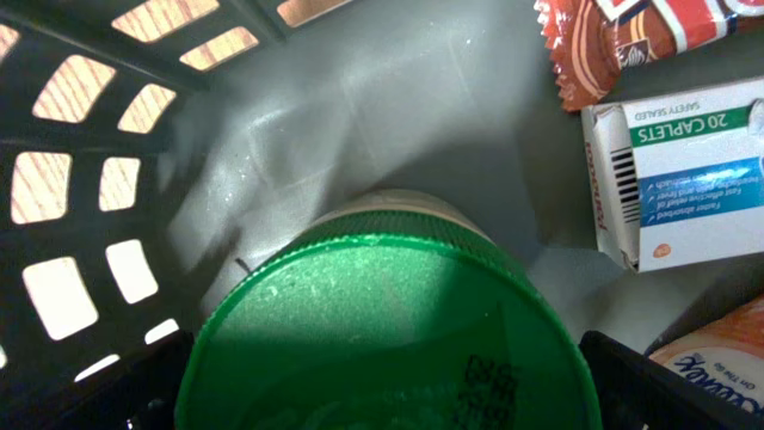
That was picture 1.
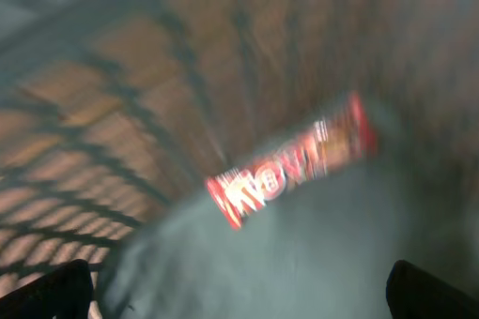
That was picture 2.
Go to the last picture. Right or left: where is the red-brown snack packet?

right

